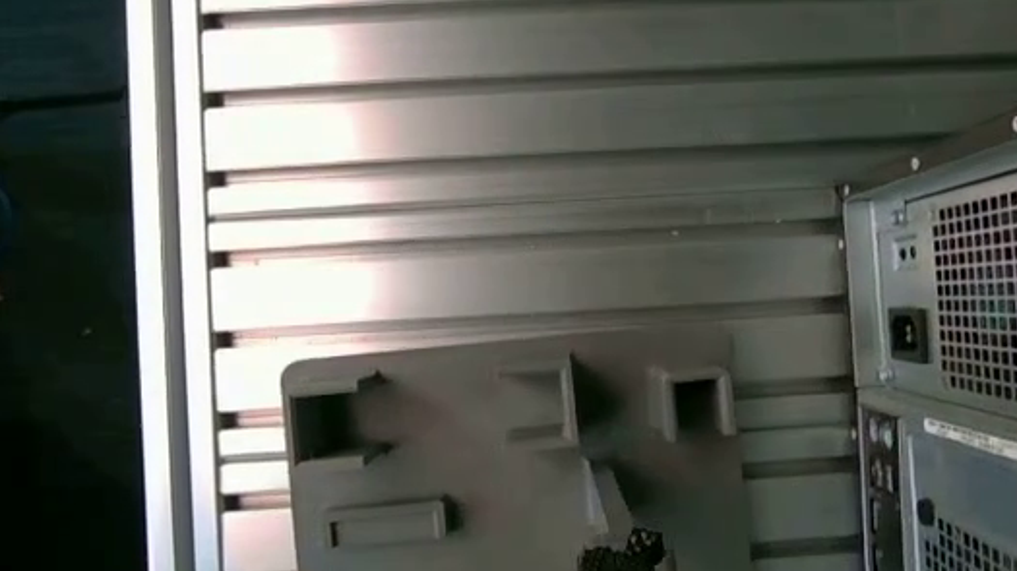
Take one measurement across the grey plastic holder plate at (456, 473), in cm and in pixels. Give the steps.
Real size ≈ 21.7 cm
Opposite edges: (296, 521), (743, 483)
Size in pixels = √((743 − 296)² + (521 − 483)²) = 449 px
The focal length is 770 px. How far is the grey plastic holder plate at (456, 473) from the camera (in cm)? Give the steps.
Distance from the camera = focal length × real size ÷ size in pixels = 770 × 21.7 ÷ 449 = 37.2 cm
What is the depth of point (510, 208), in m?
0.380
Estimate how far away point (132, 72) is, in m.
0.379
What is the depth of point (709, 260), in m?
0.381
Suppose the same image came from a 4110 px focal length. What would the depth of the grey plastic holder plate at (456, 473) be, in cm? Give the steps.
Distance from the camera = focal length × real size ÷ size in pixels = 4110 × 21.7 ÷ 449 = 198.6 cm
